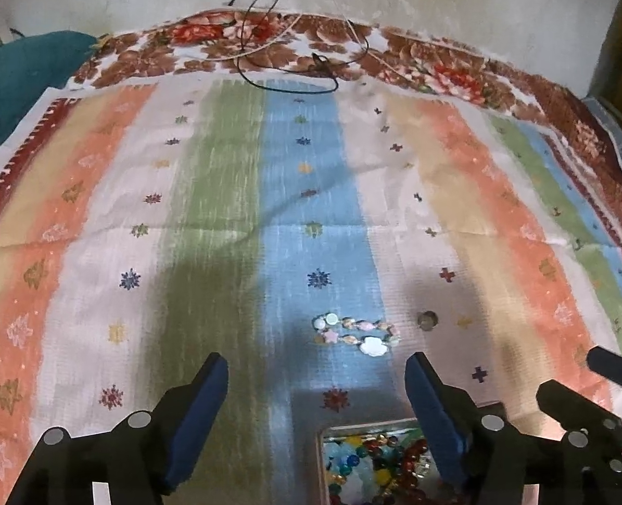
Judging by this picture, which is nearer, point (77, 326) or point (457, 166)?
point (77, 326)

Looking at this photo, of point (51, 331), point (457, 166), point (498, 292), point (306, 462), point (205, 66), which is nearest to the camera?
point (306, 462)

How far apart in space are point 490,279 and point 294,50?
0.653 metres

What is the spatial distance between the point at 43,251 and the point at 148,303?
0.552ft

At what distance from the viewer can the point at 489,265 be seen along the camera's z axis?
0.344m

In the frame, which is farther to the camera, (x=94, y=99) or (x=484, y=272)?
(x=94, y=99)

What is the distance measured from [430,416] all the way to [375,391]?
17.1 centimetres

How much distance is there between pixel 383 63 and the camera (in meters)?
0.665

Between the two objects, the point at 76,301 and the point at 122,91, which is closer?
the point at 76,301

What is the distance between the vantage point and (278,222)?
0.341 meters

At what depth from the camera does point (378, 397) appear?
0.241 metres

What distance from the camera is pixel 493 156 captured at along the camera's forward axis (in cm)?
52.0

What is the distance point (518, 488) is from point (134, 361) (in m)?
0.270

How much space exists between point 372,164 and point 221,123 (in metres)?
0.233

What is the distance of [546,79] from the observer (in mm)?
784

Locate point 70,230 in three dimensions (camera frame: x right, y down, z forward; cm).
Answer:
(-28.3, -3.2, 29.8)

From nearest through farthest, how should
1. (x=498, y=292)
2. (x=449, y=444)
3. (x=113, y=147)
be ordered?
(x=449, y=444)
(x=498, y=292)
(x=113, y=147)

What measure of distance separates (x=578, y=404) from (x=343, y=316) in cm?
21.2

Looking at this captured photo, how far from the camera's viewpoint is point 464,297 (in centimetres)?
31.1

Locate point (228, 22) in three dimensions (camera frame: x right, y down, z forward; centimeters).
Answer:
(-22.0, -62.2, 67.4)

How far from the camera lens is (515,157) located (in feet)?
1.779

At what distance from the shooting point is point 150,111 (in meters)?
0.459

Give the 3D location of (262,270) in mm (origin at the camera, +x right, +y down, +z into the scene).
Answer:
(-46, 17, 303)
